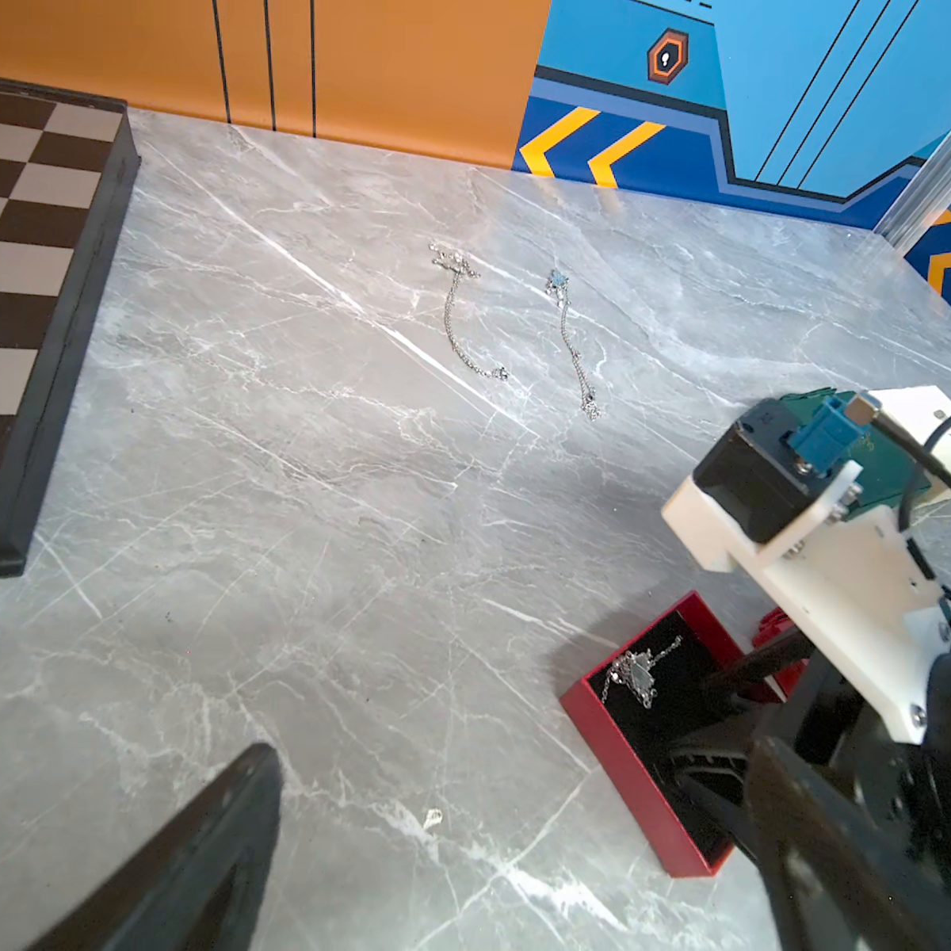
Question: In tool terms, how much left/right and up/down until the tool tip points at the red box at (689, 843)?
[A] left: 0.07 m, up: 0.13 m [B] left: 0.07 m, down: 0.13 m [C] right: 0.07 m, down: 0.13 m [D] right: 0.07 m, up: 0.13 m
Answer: [C] right: 0.07 m, down: 0.13 m

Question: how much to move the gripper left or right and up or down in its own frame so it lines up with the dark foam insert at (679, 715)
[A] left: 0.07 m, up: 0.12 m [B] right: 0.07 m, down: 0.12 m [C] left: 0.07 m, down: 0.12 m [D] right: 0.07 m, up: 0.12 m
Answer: [B] right: 0.07 m, down: 0.12 m

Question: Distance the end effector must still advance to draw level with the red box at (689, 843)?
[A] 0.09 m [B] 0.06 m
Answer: [B] 0.06 m

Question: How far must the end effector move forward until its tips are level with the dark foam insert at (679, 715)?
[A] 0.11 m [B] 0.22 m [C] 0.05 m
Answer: [A] 0.11 m

